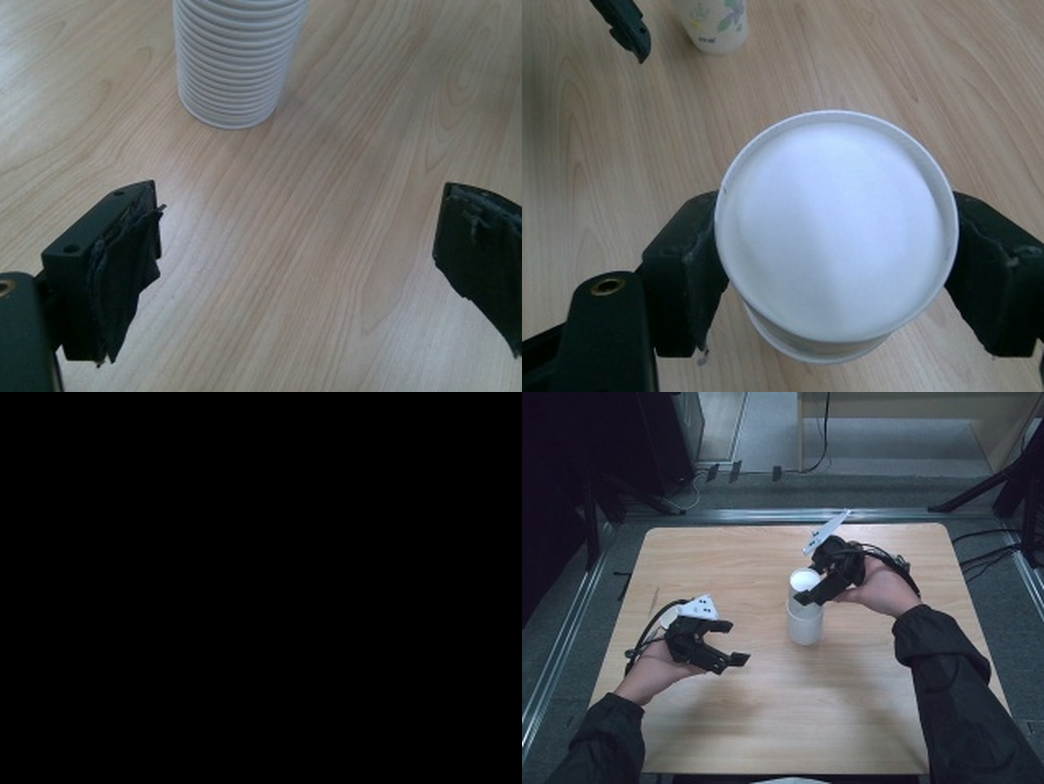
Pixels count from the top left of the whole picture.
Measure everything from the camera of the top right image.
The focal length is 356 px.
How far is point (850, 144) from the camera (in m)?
0.091
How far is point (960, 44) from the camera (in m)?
0.317
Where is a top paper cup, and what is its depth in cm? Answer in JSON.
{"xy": [835, 224], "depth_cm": 8.3}
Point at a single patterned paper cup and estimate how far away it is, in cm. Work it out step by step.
Pixel: (710, 23)
Endpoints: (684, 27), (747, 27)
Span in pixels = 747 - 684 = 63 px
Real span: about 5.4 cm
Depth = focal length * real span / span in pixels = 356 * 5.4 / 63 = 30.5 cm
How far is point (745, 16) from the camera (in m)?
0.304
